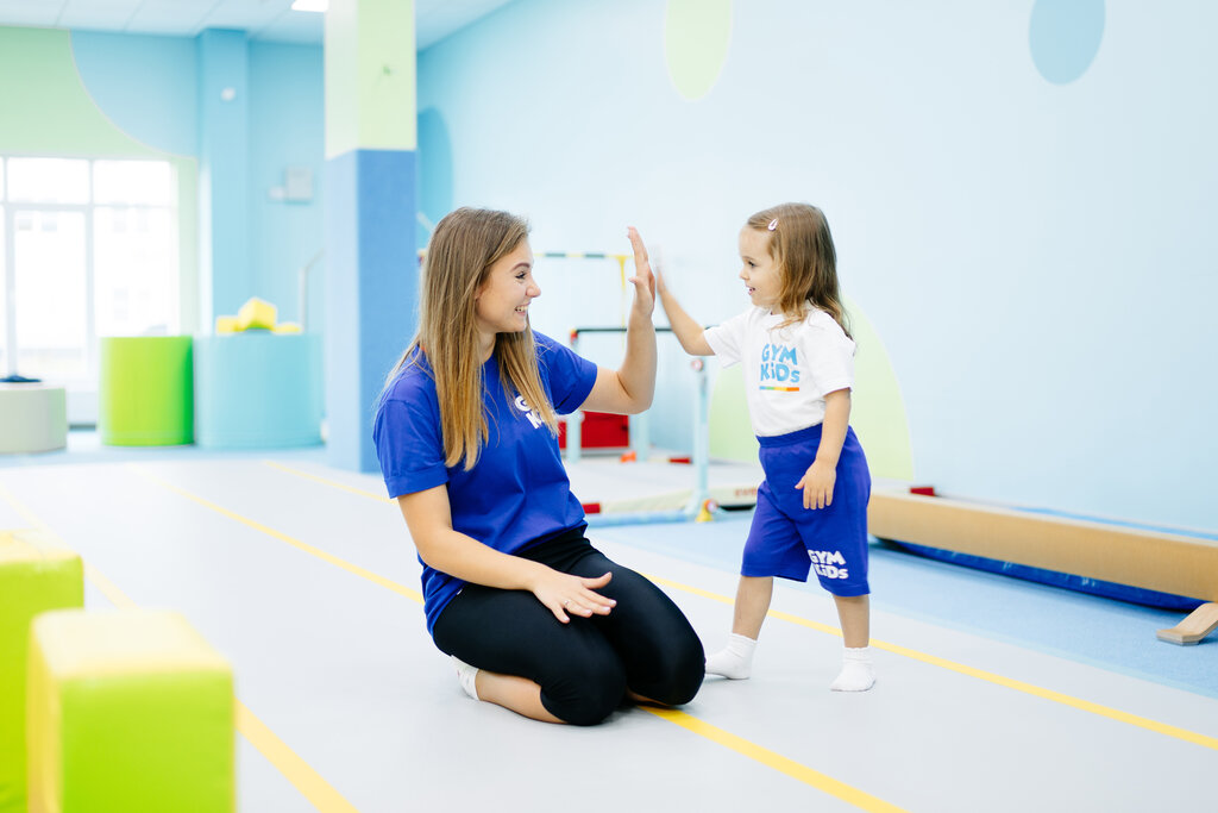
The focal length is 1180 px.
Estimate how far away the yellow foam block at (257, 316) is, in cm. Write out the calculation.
Edge pixels: (236, 315), (277, 315)
Real size ≈ 28.1 cm
Size in pixels = 277 − 236 = 41 px
Depth = focal length × real size ÷ size in pixels = 1180 × 28.1 ÷ 41 = 808.7 cm
